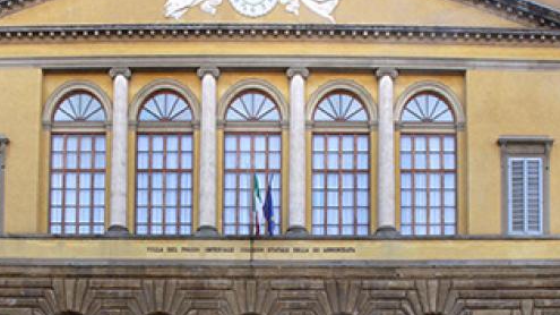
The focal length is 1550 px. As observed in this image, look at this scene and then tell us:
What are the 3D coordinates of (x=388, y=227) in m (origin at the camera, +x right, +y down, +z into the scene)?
(3.02, 1.93, 43.04)

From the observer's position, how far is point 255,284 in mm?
42687

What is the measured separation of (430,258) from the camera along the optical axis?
42974mm

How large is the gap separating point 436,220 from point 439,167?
59.3 inches

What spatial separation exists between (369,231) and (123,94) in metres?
7.88

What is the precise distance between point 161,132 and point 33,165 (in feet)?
12.2

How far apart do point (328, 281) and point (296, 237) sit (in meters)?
1.50

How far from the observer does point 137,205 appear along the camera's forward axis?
43.4m

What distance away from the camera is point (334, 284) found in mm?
42673

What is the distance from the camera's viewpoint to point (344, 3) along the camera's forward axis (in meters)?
43.8

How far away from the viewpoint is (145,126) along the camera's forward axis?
43694 mm

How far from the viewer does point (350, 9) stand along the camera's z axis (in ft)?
144

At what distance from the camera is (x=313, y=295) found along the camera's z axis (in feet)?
140

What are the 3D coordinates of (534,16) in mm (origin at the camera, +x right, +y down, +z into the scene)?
(7149, -3953, 43816)

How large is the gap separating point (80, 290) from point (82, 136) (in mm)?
4399

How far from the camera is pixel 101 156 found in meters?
43.6

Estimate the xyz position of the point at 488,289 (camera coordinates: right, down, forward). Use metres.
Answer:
(5.75, 3.64, 42.83)

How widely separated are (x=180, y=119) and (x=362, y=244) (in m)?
6.22
